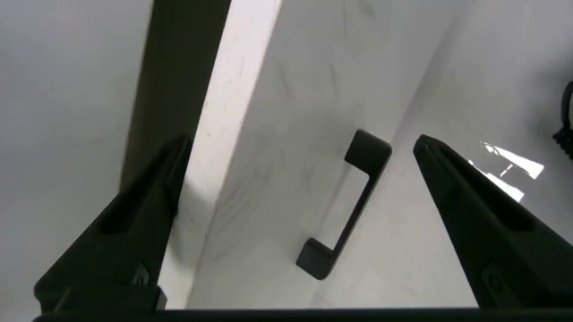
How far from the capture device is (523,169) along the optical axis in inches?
7.35

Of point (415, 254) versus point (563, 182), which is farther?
point (415, 254)

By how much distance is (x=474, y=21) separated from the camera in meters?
0.18

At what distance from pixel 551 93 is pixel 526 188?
60mm

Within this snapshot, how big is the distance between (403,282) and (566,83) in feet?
0.56

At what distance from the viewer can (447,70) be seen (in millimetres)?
200

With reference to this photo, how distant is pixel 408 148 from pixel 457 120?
0.124 feet

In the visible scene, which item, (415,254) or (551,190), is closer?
(551,190)

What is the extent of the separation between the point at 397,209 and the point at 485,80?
0.357ft

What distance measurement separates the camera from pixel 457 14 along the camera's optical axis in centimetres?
18.5

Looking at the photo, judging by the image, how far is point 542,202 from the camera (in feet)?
0.61

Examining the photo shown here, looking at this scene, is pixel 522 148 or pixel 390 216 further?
pixel 390 216

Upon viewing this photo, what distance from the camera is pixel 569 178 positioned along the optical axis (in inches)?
7.00

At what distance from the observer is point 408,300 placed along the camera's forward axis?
0.774 feet

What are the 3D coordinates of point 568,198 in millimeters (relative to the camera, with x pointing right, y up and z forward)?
(175, -20, 179)

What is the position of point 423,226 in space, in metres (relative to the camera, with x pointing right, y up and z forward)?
(0.105, -0.046, 0.223)

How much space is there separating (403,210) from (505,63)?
12.0cm

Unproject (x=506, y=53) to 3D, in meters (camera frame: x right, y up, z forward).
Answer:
(0.139, 0.071, 0.181)

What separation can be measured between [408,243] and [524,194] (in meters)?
0.08

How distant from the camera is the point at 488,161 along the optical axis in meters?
0.20

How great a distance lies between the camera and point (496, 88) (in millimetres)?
187
